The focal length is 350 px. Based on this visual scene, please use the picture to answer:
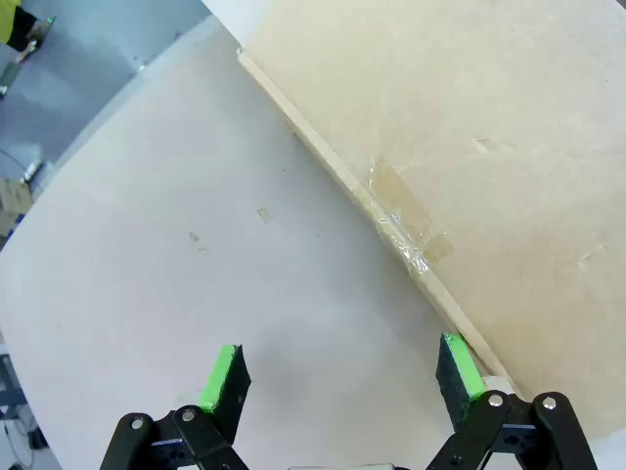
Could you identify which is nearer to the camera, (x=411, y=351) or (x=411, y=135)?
(x=411, y=135)

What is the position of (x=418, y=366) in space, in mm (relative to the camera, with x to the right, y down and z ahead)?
(71, 86, 224)

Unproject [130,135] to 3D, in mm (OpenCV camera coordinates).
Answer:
(-171, -98, 294)

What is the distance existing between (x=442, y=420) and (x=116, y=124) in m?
0.38

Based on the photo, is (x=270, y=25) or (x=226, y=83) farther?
(x=226, y=83)

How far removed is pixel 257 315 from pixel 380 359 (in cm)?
9.2

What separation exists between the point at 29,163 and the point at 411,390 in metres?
2.13

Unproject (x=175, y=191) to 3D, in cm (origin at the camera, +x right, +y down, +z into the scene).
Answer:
(-11.3, -4.0, 27.6)

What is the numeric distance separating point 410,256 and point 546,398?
0.08 metres

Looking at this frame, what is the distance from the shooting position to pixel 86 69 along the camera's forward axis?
4.559 feet

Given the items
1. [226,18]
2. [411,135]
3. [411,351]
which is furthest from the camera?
[411,351]

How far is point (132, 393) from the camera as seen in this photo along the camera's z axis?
263mm

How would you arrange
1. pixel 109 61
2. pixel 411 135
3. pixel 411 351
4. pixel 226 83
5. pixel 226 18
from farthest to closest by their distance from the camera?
pixel 109 61 → pixel 226 83 → pixel 411 351 → pixel 226 18 → pixel 411 135

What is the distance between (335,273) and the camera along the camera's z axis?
0.796ft

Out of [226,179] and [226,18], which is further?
[226,179]

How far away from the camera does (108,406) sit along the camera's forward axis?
0.27 metres

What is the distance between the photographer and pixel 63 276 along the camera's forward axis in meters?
0.29

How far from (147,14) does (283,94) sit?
1766 millimetres

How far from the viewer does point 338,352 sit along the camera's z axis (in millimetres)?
236

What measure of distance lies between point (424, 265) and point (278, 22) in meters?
0.14

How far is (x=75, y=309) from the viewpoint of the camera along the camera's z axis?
285 millimetres

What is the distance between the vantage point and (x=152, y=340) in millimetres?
264

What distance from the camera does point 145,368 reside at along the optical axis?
263mm
